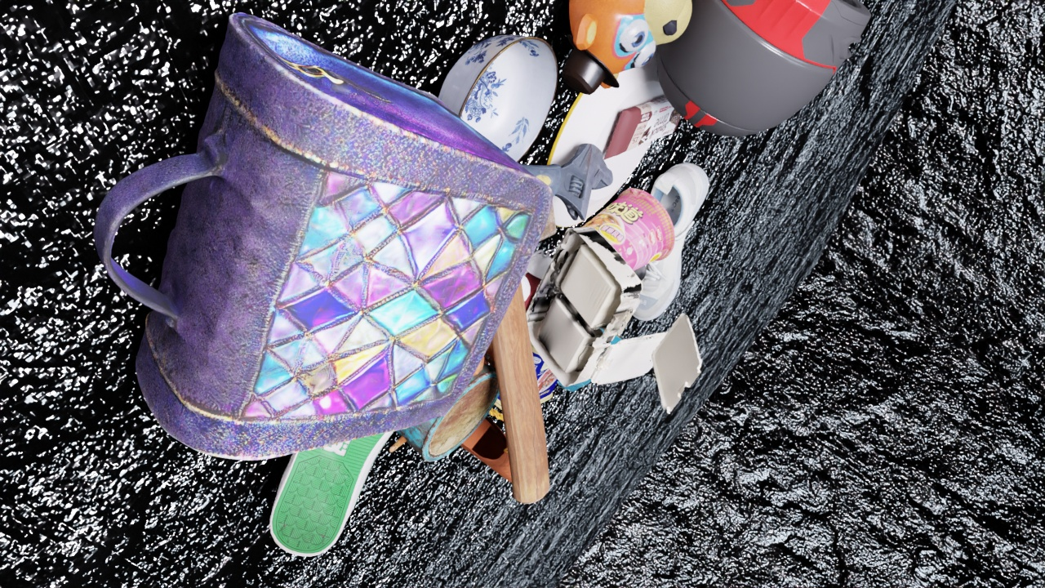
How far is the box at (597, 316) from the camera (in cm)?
73.9
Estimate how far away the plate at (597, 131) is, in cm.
80.7
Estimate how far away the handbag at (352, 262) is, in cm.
42.3
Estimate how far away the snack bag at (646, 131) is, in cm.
80.6
